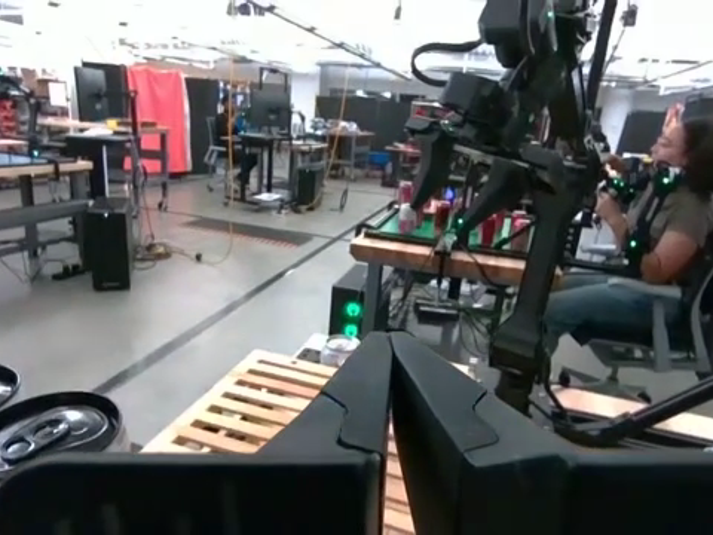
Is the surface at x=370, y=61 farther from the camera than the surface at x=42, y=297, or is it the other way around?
the surface at x=370, y=61
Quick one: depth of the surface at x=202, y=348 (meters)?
about 2.71 m
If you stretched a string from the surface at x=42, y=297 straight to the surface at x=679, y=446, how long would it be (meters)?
about 3.54 m
